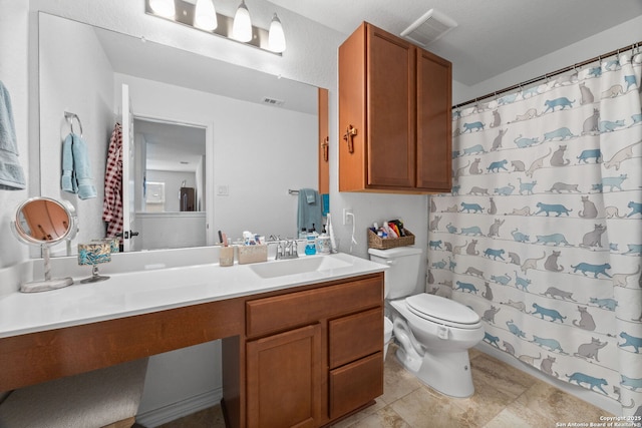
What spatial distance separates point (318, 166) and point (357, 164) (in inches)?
11.8

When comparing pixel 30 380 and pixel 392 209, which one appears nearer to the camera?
pixel 30 380

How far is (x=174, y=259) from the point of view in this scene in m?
1.27

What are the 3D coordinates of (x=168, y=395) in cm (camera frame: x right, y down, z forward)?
(-81, 96, 131)

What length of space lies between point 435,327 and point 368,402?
0.57 metres

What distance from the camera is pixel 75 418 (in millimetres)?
713

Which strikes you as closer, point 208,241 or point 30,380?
point 30,380

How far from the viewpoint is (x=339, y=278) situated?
3.78 feet

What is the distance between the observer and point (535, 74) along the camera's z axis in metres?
2.01

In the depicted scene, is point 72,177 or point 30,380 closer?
point 30,380

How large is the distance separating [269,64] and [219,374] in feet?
6.08

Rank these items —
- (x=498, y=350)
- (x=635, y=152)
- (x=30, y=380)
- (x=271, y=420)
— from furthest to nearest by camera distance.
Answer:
1. (x=498, y=350)
2. (x=635, y=152)
3. (x=271, y=420)
4. (x=30, y=380)

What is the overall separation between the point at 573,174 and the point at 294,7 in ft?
6.50

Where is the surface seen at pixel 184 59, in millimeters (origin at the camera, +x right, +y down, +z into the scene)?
(-710, -801, 1277)

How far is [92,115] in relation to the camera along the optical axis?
1132 mm

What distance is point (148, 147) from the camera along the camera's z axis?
1231mm

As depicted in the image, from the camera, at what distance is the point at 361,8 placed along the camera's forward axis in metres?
1.54

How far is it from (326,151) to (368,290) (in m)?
0.99

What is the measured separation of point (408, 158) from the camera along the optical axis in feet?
5.44

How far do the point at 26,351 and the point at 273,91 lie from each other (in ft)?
4.92

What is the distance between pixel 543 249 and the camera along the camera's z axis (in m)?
1.60

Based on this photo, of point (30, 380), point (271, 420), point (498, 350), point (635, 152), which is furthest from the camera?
point (498, 350)

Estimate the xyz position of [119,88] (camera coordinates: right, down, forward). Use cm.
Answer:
(-95, -59, 116)
